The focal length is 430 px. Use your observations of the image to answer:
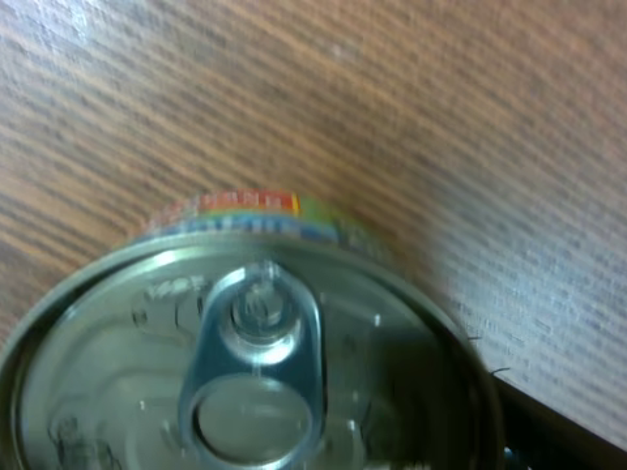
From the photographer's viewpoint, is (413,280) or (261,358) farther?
(413,280)

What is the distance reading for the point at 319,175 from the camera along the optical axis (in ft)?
0.27

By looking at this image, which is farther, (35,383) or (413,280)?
(413,280)

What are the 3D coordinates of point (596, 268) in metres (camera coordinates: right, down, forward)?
(0.059, 0.007, 0.094)

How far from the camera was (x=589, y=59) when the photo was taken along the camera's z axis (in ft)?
0.27

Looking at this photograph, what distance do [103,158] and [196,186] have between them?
0.74 inches

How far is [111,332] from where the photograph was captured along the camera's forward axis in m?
0.06

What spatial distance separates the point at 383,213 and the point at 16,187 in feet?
0.24

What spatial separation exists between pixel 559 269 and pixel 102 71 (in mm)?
99

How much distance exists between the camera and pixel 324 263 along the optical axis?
0.06m

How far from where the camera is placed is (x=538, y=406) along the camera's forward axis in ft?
0.25

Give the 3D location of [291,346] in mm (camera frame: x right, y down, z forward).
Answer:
(-3, 16, 63)

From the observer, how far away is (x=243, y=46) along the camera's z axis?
0.247ft

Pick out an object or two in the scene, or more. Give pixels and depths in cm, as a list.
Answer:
- metal can (255, 353): 6.2 cm

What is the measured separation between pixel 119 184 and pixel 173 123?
0.054 feet

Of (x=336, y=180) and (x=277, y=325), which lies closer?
(x=277, y=325)

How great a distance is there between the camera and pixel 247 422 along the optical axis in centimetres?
6.4

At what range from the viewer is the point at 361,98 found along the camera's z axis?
0.08 meters
